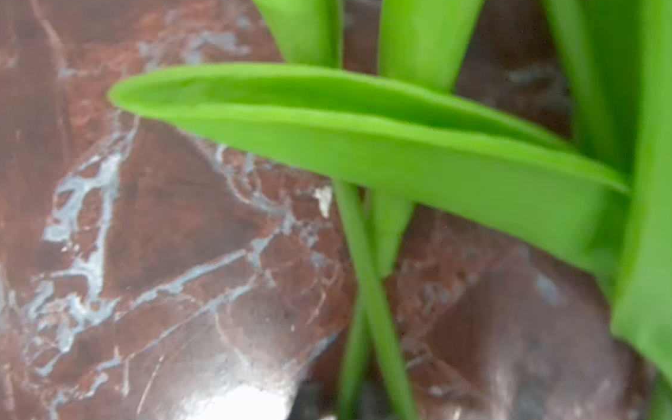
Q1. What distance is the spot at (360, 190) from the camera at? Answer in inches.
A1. 3.5 inches

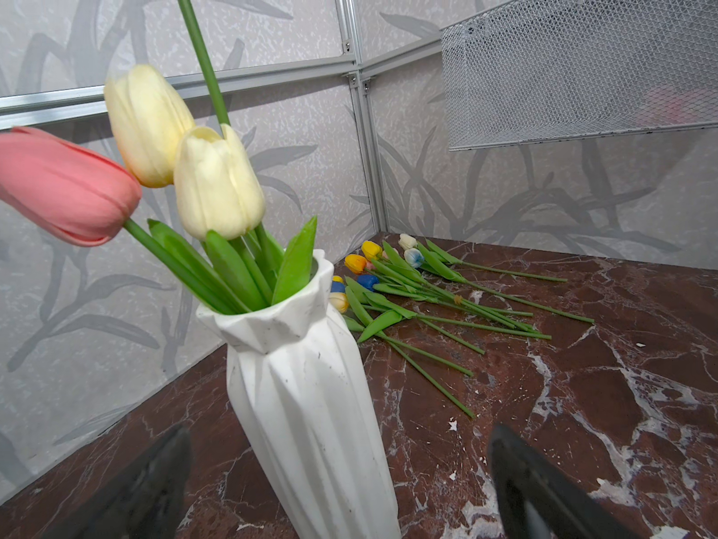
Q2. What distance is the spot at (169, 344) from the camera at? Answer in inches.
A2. 19.9 inches

